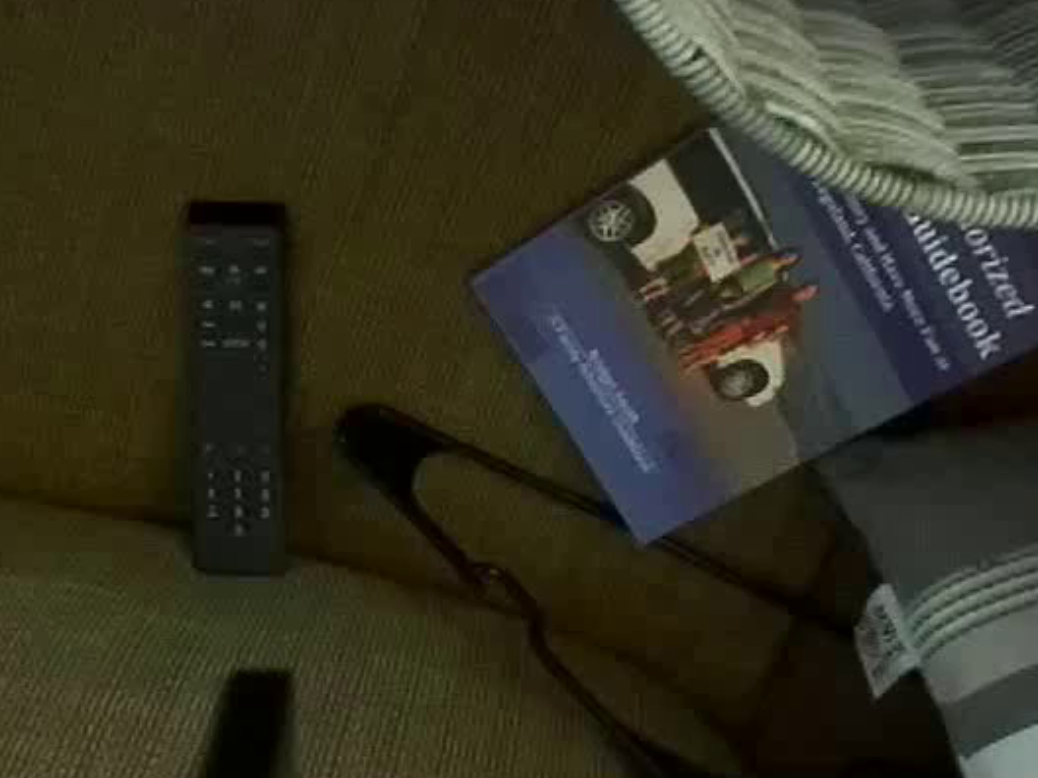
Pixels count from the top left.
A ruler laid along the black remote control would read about 18.0 cm.
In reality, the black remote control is 4.7 cm wide.
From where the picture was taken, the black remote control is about 66.5 cm away.
